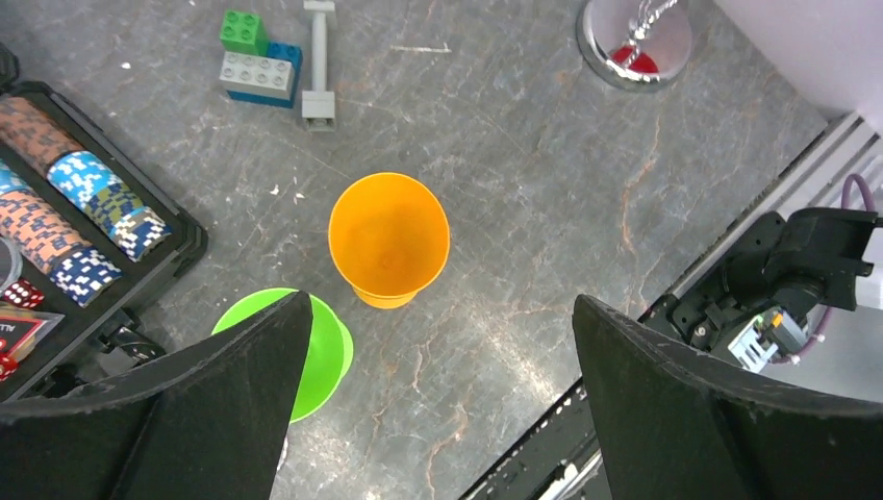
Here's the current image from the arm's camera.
The orange cup at (x=387, y=226) sits 23 centimetres from the gripper's fingertips.
Of the small green brick and the lime-green cup at (x=329, y=353), the manipulator's fingertips sit nearer to the lime-green cup.
Straight-line range from the fingertips to the black case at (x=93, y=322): 36 centimetres.
